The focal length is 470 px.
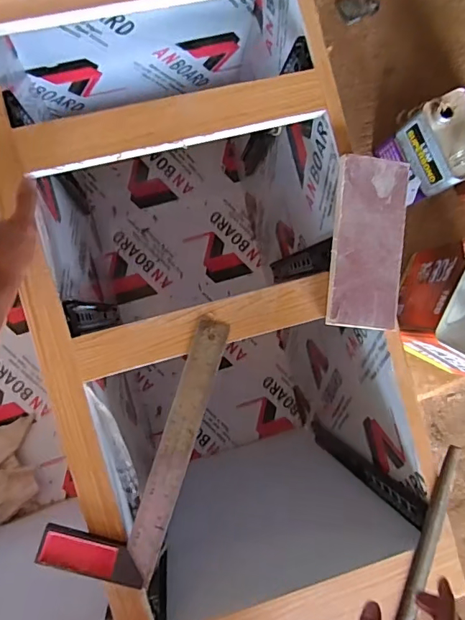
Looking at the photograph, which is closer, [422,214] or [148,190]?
[148,190]

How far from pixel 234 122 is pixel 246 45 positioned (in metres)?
0.343

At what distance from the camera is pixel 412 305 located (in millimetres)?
1050

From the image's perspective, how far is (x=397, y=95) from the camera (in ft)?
4.039

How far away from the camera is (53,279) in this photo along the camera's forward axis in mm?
517

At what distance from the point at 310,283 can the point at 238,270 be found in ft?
1.925

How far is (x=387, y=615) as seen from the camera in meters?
0.566

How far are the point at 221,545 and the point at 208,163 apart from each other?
909mm

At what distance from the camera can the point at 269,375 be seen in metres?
1.148

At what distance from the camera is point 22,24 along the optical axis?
534 mm

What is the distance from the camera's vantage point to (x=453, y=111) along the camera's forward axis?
3.078 feet

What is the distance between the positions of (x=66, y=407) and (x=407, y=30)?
1.298 m

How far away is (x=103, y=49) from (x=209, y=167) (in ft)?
1.484

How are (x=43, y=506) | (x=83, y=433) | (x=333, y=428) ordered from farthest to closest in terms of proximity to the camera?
(x=43, y=506) > (x=333, y=428) > (x=83, y=433)

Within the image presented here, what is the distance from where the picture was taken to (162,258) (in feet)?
3.680

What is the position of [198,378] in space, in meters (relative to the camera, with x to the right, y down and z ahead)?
(-0.038, 0.077, 0.530)

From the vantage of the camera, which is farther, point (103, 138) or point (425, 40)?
point (425, 40)

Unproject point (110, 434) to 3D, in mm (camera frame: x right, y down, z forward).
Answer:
(-142, 144, 546)

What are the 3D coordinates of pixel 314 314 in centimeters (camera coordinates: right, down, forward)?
(9.6, 0.5, 55.3)

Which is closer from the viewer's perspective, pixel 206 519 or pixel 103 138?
pixel 103 138

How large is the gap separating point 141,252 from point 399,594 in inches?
32.88

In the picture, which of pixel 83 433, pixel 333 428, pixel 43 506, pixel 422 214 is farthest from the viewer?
pixel 422 214

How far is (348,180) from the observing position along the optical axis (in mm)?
541
